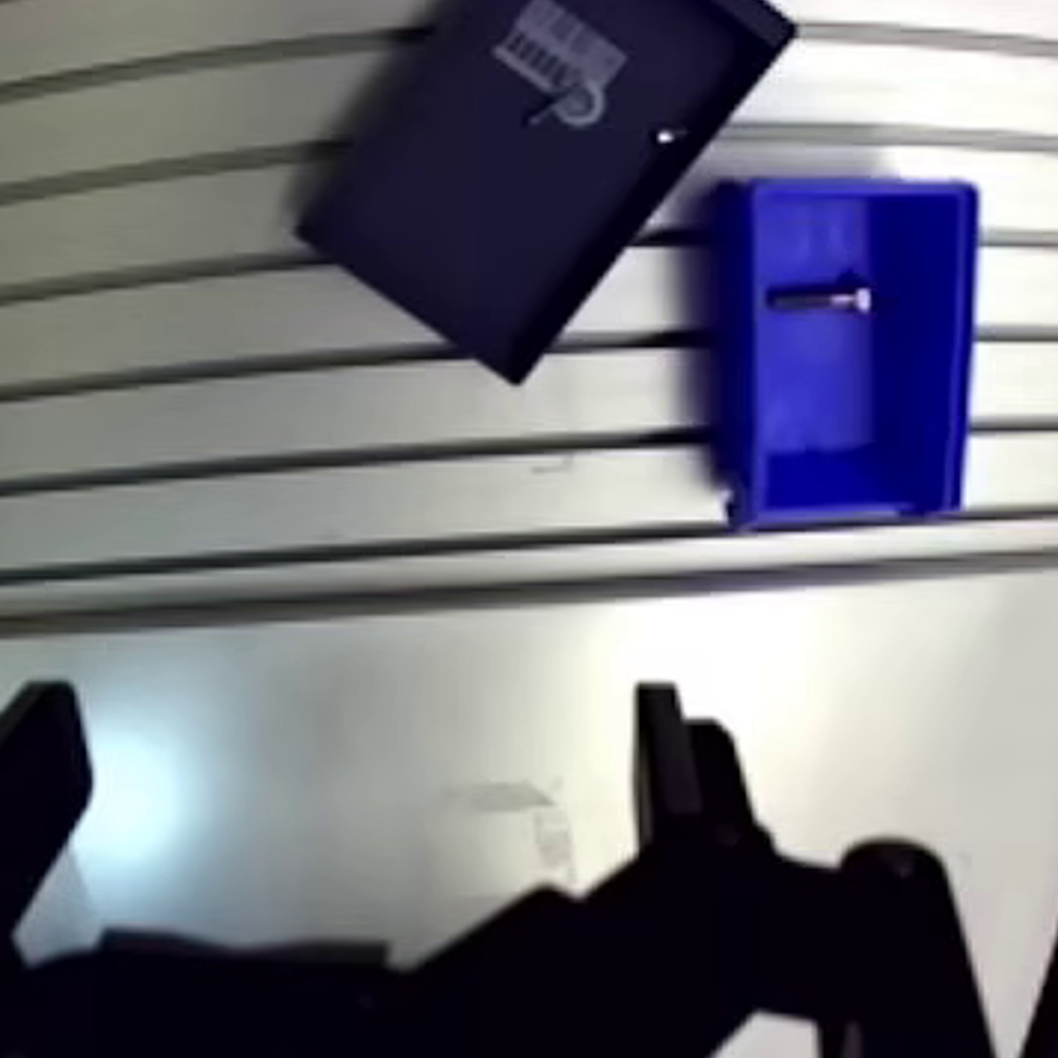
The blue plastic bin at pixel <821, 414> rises 0.074 meters from the table.
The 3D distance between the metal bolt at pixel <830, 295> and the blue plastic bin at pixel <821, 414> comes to 0.062 meters.
